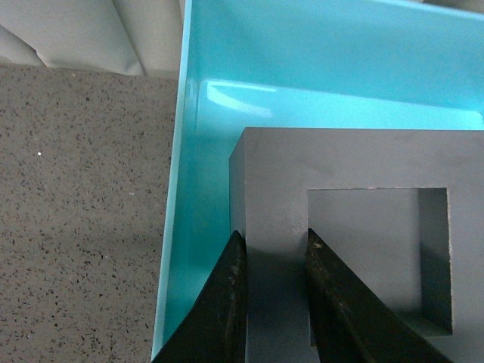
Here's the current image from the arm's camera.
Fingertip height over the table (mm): 141
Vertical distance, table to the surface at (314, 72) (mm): 32
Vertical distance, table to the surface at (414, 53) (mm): 69
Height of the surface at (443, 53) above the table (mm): 73
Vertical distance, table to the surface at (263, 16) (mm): 83
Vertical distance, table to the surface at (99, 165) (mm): 0
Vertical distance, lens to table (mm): 241
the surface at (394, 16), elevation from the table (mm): 98
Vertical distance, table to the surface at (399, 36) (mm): 83
